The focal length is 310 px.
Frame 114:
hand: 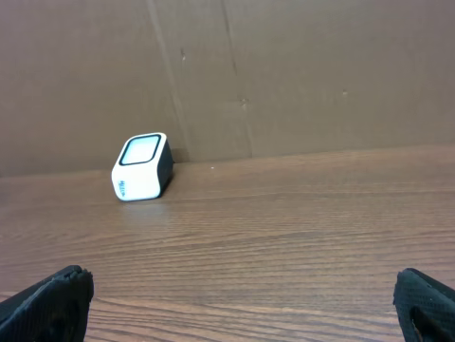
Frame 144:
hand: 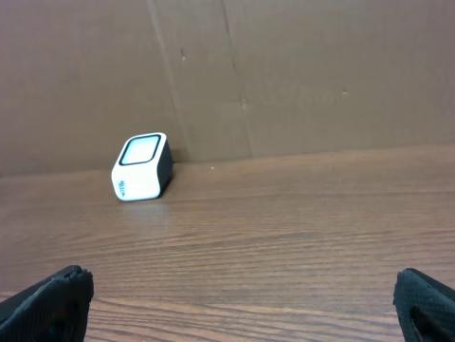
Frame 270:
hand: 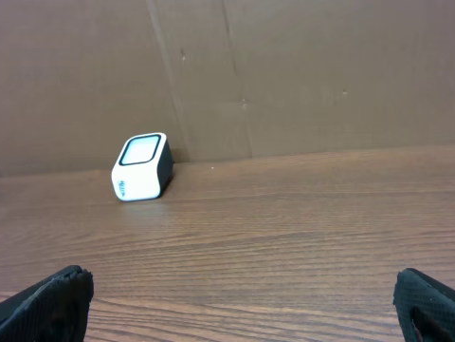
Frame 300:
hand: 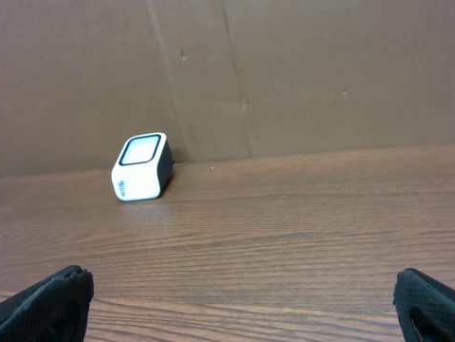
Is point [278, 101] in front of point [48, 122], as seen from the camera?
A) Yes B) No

A

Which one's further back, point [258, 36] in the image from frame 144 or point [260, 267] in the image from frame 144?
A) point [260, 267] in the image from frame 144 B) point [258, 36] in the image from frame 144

B

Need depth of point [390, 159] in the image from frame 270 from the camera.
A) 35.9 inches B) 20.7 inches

B

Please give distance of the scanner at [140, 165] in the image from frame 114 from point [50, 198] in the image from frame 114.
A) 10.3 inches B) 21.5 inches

A

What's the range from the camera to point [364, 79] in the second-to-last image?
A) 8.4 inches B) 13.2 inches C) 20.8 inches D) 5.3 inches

C

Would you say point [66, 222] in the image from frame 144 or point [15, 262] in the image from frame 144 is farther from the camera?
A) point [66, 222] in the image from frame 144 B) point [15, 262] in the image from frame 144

A

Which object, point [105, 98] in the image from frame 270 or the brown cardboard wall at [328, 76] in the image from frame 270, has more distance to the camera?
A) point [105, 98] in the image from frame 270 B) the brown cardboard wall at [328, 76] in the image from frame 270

A

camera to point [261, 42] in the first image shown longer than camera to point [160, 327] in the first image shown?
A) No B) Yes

B

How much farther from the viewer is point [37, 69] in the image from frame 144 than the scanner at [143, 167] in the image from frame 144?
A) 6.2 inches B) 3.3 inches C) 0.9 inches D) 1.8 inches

A

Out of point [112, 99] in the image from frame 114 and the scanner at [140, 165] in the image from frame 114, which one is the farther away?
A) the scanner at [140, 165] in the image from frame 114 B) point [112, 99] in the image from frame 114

B

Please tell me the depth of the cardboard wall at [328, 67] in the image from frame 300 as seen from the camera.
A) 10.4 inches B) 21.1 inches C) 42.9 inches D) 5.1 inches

B

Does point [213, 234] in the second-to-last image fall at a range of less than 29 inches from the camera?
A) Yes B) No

A

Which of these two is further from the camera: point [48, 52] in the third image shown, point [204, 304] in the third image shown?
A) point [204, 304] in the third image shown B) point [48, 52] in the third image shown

B

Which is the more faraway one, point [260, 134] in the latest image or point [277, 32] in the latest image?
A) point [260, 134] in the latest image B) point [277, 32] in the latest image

A

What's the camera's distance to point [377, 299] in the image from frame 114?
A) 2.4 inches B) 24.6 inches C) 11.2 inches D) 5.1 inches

C

